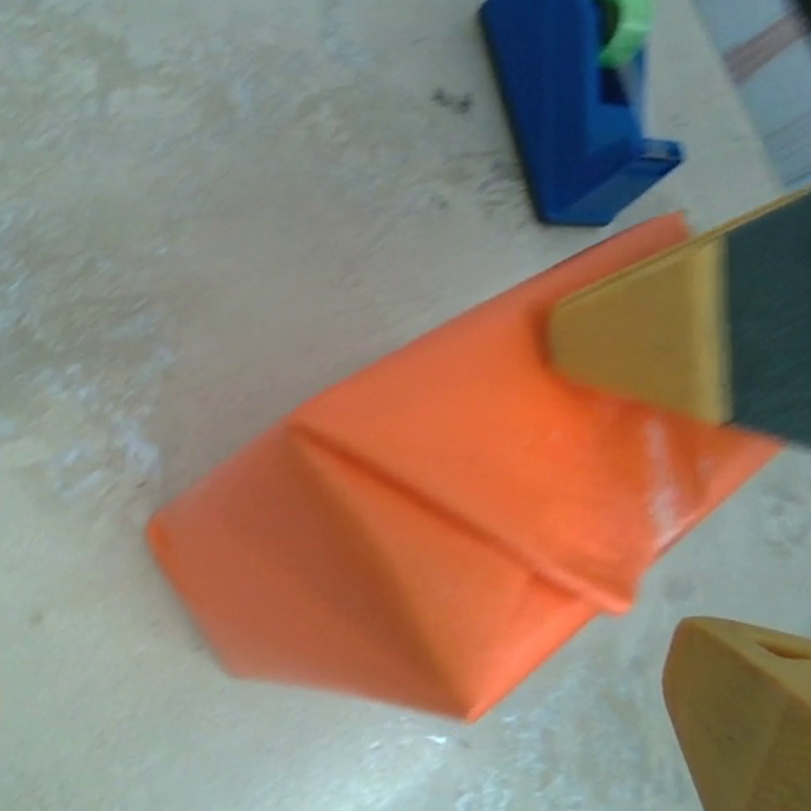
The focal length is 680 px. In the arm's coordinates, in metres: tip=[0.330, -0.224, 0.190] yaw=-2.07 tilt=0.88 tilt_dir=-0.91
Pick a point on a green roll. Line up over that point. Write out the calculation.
Green roll: pixel (622, 51)
Where the gripper would land: (106, 639)
Error right in the picture: about 0.233 m
Error up in the picture: about 0.310 m
Picture right, in the arm's axes = (cos(yaw), sin(yaw)) = (cos(-2.07), sin(-2.07)) = (-0.479, -0.878)
Picture up, in the arm's axes = (-sin(yaw), cos(yaw)) = (0.878, -0.479)
Move = error right * picture right + error up * picture up = 0.233 * (-0.479, -0.878) + 0.310 * (0.878, -0.479) = (0.161, -0.353) m
New position = tip + move = (0.330, -0.224) + (0.161, -0.353) = (0.491, -0.577) m
Distance to move = sqrt(0.161^2 + (-0.353)^2) = 0.388 m
Lined up to begin with (within 0.02 m)? 0.388 >= 0.02, so no
